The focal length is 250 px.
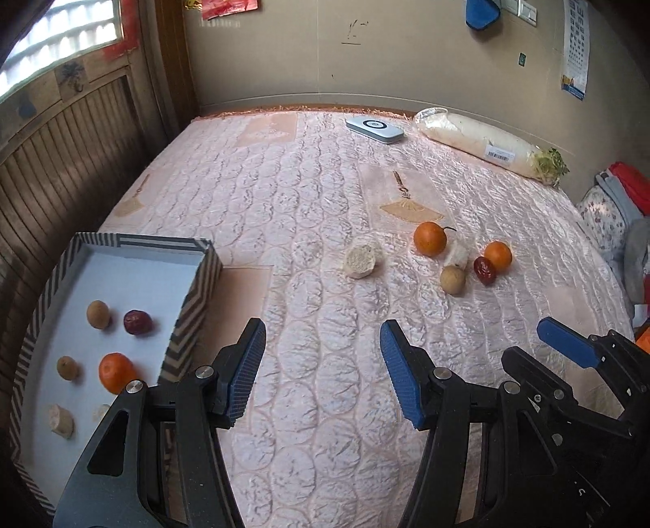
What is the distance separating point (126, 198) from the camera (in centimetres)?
29.4

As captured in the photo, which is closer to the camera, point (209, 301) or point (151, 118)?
point (209, 301)

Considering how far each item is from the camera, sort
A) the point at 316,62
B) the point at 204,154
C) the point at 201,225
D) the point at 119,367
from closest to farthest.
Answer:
the point at 119,367, the point at 201,225, the point at 204,154, the point at 316,62

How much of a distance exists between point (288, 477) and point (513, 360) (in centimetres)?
15.6

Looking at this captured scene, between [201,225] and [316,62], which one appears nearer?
[201,225]

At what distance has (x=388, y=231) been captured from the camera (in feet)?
0.809

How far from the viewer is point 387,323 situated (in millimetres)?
112

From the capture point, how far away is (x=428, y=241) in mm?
211

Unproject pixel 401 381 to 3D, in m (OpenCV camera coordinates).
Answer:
(0.030, 0.043, 0.082)

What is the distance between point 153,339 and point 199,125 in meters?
0.483

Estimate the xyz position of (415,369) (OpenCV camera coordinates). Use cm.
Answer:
(3.3, 3.7, 7.9)

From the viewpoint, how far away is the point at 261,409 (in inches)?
5.73

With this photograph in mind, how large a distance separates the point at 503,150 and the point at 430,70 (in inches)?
16.05

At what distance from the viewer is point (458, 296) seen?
0.200 metres

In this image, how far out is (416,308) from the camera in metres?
0.194

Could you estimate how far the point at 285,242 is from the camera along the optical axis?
23.4cm

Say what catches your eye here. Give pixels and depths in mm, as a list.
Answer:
- striped tray [191, 309]: 161 mm

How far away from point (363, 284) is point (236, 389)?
151mm
